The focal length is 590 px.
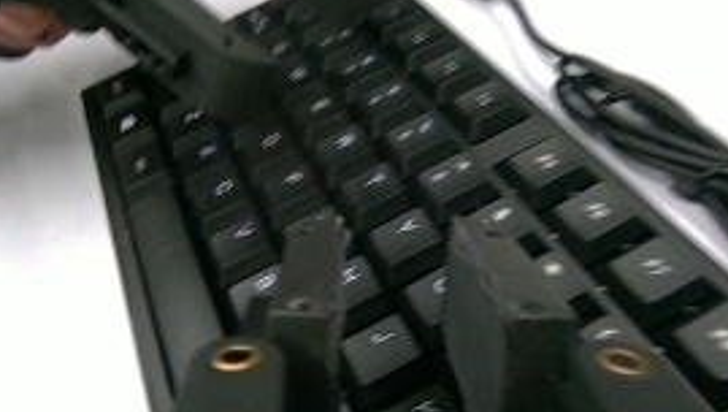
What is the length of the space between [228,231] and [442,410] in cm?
7.6

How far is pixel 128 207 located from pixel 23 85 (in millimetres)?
128

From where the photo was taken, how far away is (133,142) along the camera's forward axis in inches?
7.65

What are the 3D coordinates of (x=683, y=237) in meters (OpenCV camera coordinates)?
(0.071, 0.007, 0.134)

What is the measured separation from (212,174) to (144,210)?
0.023 metres

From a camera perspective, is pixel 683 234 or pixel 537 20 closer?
pixel 683 234

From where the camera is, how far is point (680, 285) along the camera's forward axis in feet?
0.411

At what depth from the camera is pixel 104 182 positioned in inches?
7.53

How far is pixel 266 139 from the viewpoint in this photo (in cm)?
18.1

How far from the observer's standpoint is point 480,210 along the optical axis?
147 mm

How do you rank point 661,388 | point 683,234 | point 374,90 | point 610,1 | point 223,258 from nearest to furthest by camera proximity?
point 661,388 < point 683,234 < point 223,258 < point 374,90 < point 610,1

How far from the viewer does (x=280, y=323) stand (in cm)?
7.2

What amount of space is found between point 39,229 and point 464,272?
0.555 ft

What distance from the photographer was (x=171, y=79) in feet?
0.478

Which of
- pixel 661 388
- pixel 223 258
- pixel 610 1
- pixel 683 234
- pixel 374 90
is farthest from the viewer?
pixel 610 1

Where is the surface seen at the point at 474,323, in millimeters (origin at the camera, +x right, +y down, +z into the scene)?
(16, 17, 84)

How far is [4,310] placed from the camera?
0.589 feet

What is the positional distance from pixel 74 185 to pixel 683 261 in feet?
0.635

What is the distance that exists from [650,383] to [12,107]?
269 mm

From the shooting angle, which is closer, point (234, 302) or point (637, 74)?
point (234, 302)

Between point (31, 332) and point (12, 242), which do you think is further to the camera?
point (12, 242)

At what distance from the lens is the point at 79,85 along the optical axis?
250mm

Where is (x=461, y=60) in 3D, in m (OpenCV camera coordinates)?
(0.030, -0.045, 0.184)
